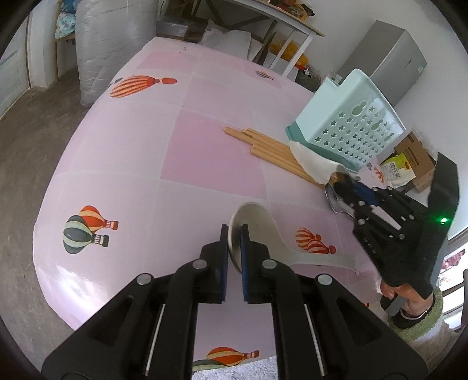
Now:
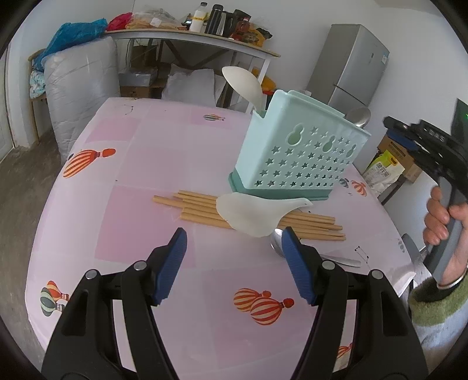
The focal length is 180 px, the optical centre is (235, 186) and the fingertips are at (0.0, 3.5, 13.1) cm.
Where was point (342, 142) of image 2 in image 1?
[385, 127]
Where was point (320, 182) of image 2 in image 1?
[358, 155]
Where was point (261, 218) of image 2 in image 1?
[319, 170]
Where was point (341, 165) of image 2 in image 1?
[378, 146]
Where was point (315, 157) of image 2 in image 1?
[364, 131]
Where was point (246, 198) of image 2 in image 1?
[306, 149]
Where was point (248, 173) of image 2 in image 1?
[311, 128]
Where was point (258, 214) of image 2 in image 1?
[316, 166]
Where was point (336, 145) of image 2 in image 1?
[380, 128]
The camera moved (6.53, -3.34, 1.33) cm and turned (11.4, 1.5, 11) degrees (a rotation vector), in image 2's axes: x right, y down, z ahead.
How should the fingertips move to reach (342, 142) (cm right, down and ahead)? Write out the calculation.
In image 1: (385, 127)
Lens distortion: too large to triangulate
Depth ≈ 20.1 cm
Right of the camera ≈ 14.0 cm
Down from the camera ≈ -5.7 cm
Offset = (right, down, depth) − fingertips = (14.0, -5.7, 20.1) − (0.0, 3.5, 13.1) = (14.0, -9.2, 7.0) cm
Between the fingers? no
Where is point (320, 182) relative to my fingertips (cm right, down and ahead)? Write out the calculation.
In image 1: (358, 155)
Lens distortion: too large to triangulate
Depth ≈ 25.2 cm
Right of the camera ≈ 12.9 cm
Down from the camera ≈ -0.5 cm
Offset = (right, down, depth) − fingertips = (12.9, -0.5, 25.2) − (0.0, 3.5, 13.1) = (12.9, -4.0, 12.1) cm
Between the fingers? no
